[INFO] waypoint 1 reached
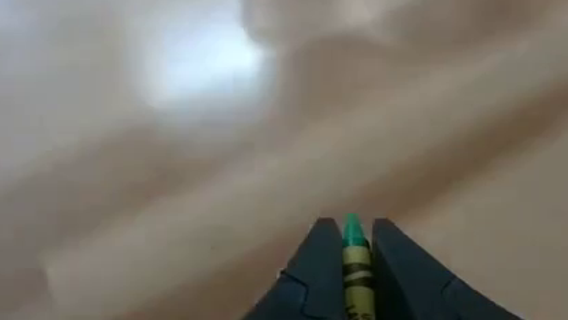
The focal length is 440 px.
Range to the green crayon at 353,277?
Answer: Around 0.087 m
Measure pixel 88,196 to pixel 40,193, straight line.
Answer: Around 0.014 m
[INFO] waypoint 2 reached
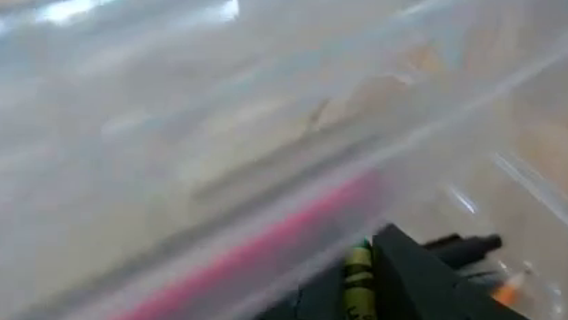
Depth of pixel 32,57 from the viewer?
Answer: Around 0.234 m
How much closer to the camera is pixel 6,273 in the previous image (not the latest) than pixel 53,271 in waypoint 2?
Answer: 0.050 m
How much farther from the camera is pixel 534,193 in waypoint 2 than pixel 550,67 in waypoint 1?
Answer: 0.034 m
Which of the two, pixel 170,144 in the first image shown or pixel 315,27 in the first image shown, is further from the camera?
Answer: Pixel 315,27 in the first image shown
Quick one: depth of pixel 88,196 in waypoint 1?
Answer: Around 0.129 m
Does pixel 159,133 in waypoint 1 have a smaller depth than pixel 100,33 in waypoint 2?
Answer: Yep
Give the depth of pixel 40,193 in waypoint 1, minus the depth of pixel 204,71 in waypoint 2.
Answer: -0.101 m
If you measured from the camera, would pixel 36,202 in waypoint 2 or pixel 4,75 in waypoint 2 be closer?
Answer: Pixel 36,202 in waypoint 2
